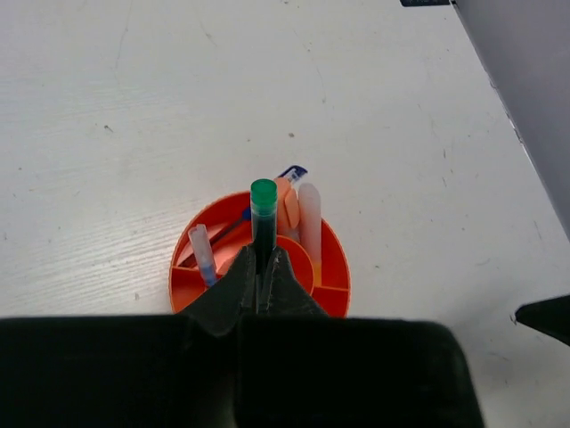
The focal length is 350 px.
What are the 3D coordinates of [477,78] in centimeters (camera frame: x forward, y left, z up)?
(57.0, -32.9, 22.8)

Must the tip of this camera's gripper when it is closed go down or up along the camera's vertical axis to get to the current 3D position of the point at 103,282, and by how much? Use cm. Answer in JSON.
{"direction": "down", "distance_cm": 4.4}

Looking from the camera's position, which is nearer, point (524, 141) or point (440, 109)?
point (440, 109)

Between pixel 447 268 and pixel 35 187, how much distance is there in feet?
1.563

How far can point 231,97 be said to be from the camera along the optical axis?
0.419m

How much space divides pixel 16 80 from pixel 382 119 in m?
0.431

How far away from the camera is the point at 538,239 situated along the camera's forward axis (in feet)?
1.694

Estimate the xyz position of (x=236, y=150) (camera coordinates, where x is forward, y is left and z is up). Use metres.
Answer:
(0.404, 0.048, 0.077)

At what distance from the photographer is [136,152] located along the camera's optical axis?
1.207ft

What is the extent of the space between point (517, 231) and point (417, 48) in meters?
0.317

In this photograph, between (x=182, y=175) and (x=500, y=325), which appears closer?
(x=182, y=175)

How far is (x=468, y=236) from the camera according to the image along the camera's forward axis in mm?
476

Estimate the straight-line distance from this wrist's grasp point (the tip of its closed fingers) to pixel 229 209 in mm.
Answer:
151

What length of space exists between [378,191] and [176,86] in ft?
0.905

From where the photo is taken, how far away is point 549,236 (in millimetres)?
525

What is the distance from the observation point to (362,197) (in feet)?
1.440

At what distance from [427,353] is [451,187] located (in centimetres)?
51.5

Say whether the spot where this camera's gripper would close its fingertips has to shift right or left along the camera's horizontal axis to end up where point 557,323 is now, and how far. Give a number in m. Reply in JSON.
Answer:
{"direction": "right", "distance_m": 0.203}

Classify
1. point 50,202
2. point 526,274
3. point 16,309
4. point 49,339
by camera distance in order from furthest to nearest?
point 526,274 → point 50,202 → point 16,309 → point 49,339

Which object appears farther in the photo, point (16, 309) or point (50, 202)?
point (50, 202)

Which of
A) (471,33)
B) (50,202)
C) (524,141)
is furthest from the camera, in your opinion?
(471,33)

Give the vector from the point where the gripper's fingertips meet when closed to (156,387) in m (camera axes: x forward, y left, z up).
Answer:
(-0.111, 0.008, -0.002)

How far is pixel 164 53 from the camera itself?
1.338ft

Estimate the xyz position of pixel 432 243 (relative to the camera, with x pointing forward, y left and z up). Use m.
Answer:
(0.454, -0.201, -0.034)

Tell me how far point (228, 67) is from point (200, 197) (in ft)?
0.569

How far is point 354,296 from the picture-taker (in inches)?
15.76

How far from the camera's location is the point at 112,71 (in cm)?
38.3
